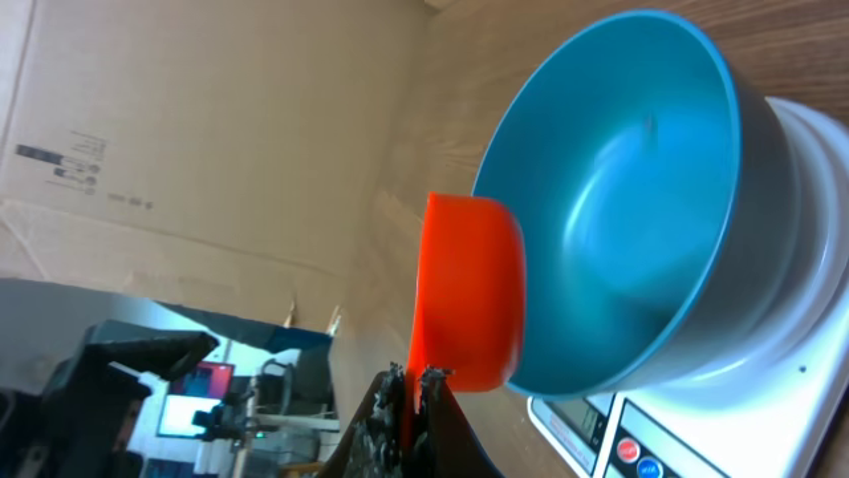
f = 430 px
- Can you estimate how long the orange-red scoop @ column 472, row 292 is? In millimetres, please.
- 55mm
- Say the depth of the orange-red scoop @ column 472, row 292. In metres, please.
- 0.110m
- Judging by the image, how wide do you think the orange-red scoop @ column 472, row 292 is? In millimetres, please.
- 29mm
